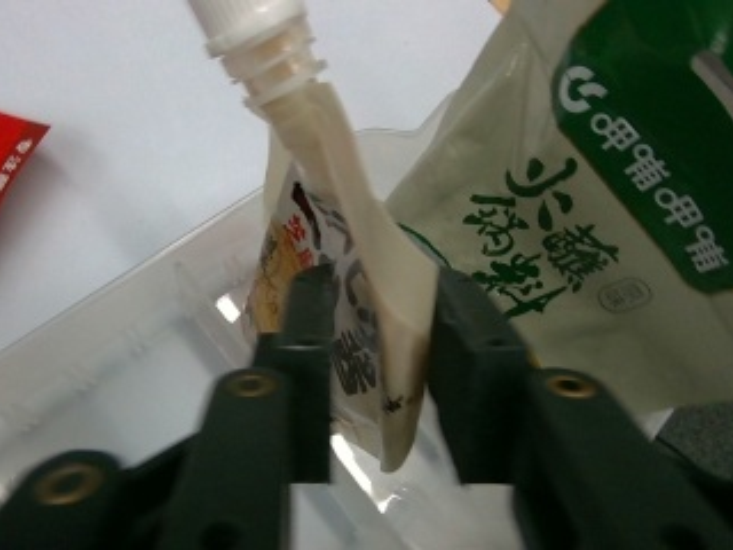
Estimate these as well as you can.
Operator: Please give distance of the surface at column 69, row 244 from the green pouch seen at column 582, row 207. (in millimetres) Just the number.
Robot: 204
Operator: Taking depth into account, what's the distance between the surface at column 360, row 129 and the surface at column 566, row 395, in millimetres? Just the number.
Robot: 223
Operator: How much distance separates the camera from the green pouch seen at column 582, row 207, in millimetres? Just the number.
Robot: 148
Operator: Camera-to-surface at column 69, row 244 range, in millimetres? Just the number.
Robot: 212
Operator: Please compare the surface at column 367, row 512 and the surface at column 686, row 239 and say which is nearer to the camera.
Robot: surface at column 686, row 239
